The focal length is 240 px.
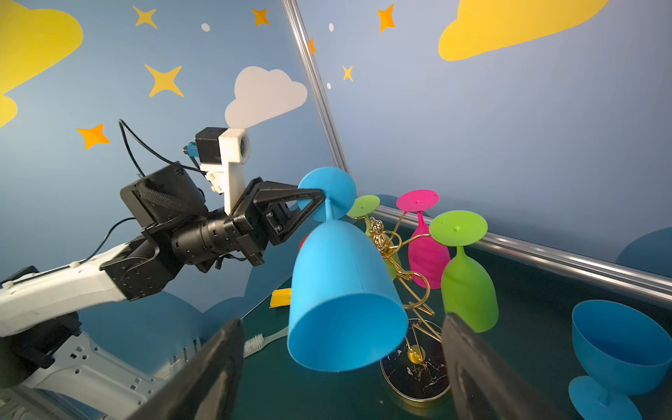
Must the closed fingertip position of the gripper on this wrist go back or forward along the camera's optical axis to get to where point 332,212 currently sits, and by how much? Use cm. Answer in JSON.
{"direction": "forward", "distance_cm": 18.7}

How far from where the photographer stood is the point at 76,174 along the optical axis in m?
0.567

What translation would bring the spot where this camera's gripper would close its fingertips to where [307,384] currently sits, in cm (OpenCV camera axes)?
(-6.8, 35.4, 43.8)

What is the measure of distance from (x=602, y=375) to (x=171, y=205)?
22.17 inches

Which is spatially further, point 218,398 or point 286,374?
point 286,374

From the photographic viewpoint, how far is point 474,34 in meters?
0.468

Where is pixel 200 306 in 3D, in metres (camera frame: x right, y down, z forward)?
(-0.453, 0.348, 0.772)

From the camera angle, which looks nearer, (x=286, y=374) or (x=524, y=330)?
(x=524, y=330)

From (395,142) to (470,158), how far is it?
0.230m

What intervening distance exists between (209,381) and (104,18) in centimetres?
83.6

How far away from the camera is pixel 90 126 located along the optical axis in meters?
0.570

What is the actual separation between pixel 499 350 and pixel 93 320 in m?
0.973

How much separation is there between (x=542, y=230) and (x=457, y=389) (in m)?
0.631

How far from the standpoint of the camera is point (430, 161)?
2.251ft

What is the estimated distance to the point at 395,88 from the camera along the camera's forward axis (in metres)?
0.656

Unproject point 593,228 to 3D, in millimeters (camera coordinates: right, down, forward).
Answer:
(512, 68, 474)

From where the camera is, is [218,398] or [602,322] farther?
[602,322]

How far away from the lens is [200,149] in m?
0.241

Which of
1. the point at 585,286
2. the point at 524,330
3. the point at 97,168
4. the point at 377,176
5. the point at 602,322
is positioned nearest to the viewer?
the point at 602,322

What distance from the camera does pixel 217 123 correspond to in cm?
73.3

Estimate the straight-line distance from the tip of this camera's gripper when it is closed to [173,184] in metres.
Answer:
0.267

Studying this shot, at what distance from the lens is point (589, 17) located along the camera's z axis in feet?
1.162

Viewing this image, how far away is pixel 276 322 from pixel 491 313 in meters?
0.580

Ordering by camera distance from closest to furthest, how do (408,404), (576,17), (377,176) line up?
1. (576,17)
2. (408,404)
3. (377,176)

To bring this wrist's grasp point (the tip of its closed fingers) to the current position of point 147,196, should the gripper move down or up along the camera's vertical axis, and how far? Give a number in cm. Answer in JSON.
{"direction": "up", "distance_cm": 4.7}

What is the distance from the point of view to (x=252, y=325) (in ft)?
2.425

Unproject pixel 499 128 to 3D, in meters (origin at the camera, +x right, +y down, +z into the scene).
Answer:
(0.351, -0.129, 0.514)
